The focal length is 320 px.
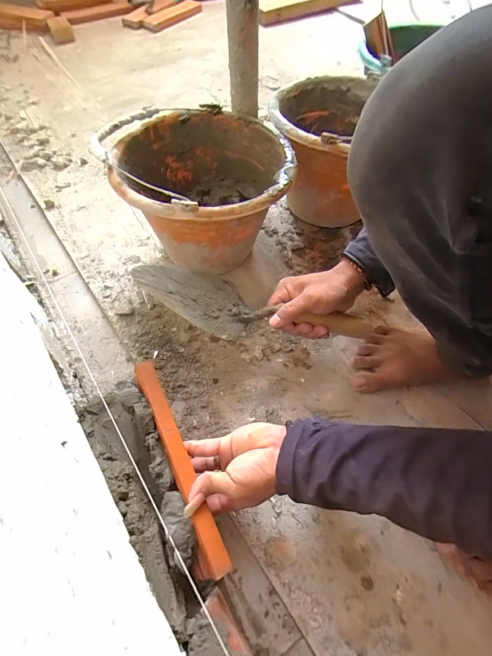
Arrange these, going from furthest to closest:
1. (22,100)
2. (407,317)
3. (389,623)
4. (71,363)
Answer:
(22,100) > (407,317) > (71,363) > (389,623)

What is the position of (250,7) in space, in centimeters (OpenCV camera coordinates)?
(0.6, -40.7, 40.6)

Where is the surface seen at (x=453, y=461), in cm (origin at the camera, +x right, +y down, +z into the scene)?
(15.9, 10.3, 25.2)

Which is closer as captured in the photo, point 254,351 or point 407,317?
point 254,351

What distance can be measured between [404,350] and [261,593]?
351mm

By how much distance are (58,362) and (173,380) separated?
0.515 feet

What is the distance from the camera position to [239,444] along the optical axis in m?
0.342

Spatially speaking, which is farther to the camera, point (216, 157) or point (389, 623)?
point (216, 157)

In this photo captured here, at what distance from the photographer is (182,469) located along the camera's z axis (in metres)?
0.336

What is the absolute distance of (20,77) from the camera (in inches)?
30.15

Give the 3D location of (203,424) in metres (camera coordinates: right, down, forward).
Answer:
(-0.057, 0.131, 0.434)

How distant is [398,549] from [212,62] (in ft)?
3.659

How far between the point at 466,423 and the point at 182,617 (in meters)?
0.419

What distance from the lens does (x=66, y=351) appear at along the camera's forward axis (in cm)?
48.4

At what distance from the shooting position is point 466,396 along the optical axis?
472mm

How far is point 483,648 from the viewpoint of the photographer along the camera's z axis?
13.57 inches

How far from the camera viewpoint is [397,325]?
1.708 feet

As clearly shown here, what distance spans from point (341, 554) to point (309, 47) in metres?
1.296

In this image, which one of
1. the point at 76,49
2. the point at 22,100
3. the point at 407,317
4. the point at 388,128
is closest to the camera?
the point at 388,128

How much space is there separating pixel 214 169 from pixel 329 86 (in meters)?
0.253

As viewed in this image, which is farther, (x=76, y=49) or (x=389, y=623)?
(x=76, y=49)

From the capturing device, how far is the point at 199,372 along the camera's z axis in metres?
0.466

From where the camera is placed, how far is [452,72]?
0.166 m
